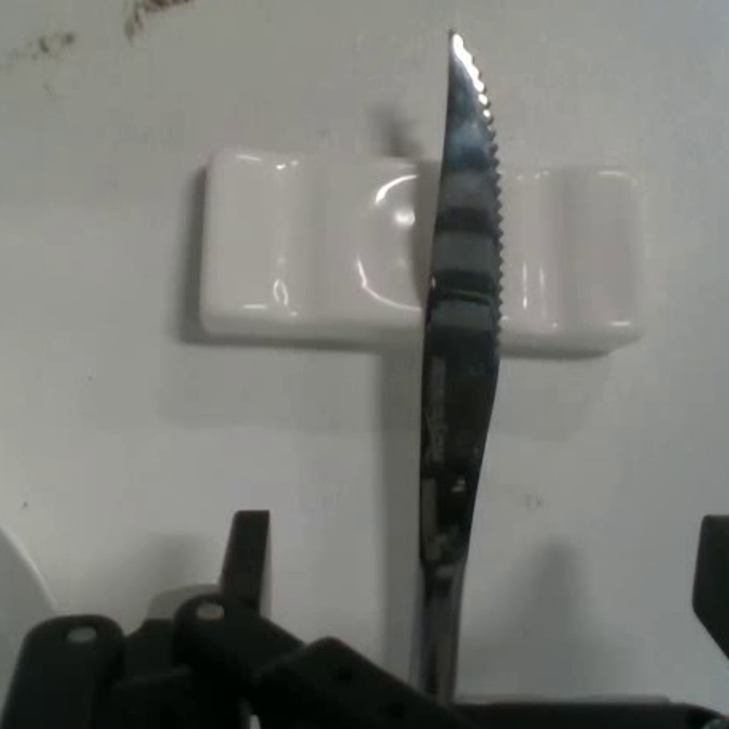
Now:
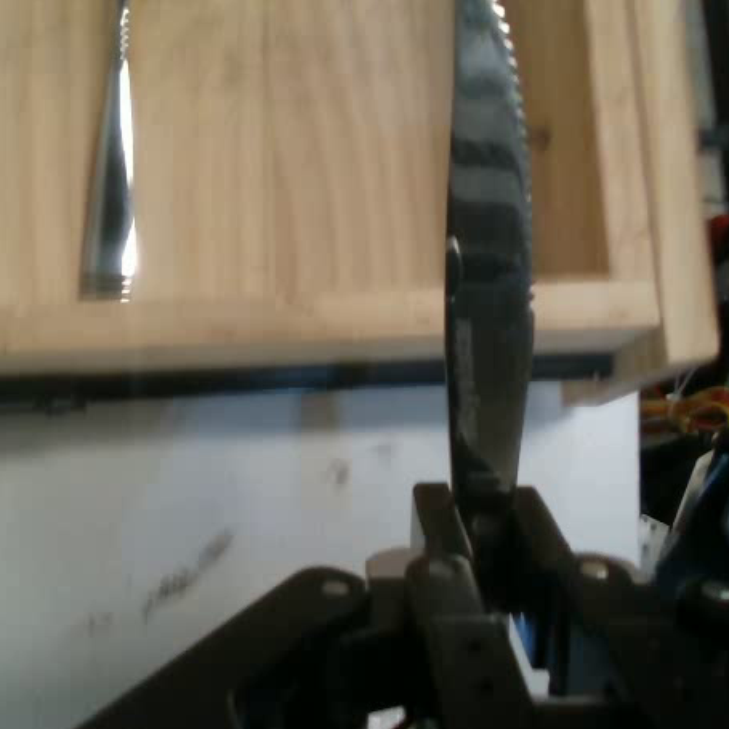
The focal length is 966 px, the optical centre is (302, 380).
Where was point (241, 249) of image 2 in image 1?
out of view
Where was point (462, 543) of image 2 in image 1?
on the gripper
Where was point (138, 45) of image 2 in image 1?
out of view
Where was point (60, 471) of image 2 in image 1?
out of view
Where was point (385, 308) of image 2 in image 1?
out of view
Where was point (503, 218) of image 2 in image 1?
moved
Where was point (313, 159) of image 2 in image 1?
out of view
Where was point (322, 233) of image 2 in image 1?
out of view
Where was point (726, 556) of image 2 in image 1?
out of view
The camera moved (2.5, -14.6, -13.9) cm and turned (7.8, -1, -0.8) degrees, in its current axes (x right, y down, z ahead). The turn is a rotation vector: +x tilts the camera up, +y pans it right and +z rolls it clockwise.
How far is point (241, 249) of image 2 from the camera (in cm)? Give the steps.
In image 1: out of view, so can't triangulate
Estimated depth ≈ 39.3 cm
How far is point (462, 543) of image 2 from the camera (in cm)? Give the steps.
In image 1: it moves with the camera, so can't triangulate
Estimated depth ≈ 15.8 cm
